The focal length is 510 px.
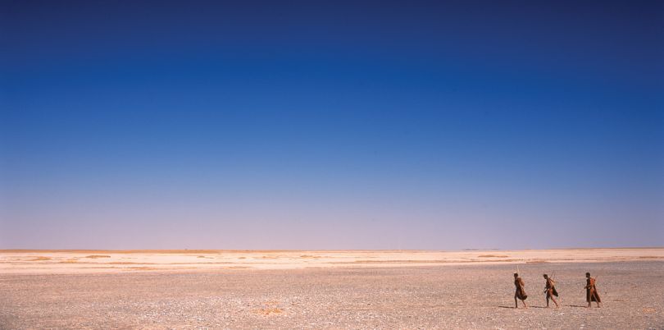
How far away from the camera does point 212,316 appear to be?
20094 mm

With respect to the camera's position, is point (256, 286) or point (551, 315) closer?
point (551, 315)

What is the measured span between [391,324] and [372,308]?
4.69 meters

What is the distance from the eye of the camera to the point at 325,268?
57.8m

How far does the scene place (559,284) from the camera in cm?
3503

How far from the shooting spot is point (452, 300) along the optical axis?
83.5 feet

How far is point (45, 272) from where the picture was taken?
48.0 metres

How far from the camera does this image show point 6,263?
217ft

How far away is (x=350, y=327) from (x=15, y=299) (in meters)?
18.9

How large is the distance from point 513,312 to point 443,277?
21.4m

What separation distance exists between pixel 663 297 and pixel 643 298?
130 centimetres

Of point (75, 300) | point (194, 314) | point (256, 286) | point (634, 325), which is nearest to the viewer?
point (634, 325)

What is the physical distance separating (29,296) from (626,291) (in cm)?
3325

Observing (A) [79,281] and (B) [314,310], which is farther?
(A) [79,281]

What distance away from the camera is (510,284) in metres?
35.2

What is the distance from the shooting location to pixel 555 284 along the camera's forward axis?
35.2 metres

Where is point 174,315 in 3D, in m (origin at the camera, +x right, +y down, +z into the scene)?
(-6.23, 5.94, 20.31)

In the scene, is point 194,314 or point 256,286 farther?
point 256,286

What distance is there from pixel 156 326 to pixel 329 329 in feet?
19.9

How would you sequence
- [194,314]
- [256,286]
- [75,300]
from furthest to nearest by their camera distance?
1. [256,286]
2. [75,300]
3. [194,314]

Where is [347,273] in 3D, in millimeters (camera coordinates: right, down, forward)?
(1425, 10206, 48344)

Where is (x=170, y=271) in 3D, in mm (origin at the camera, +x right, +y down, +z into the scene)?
(-16353, 10722, 51969)

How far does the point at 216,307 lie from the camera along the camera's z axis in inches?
906
